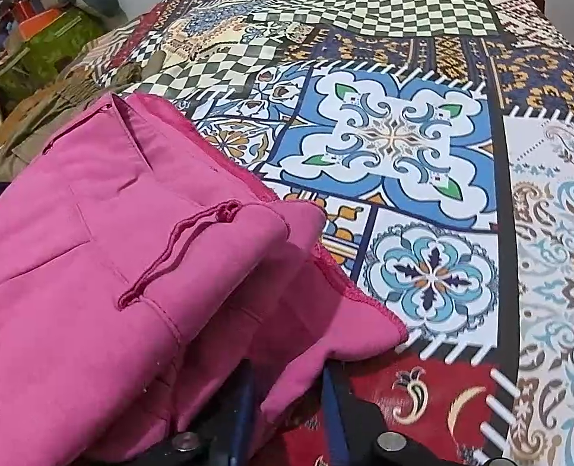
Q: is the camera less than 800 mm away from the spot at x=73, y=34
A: Nope
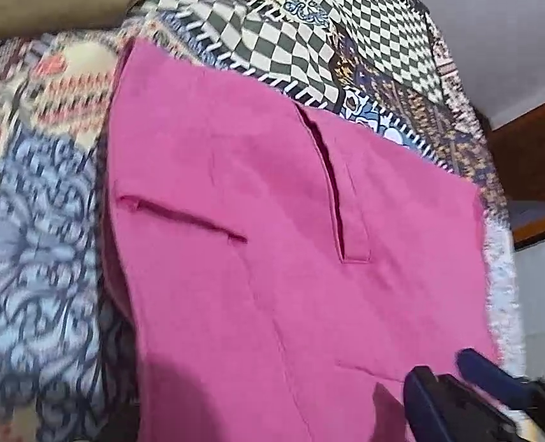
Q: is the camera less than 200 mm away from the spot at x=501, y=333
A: Nope
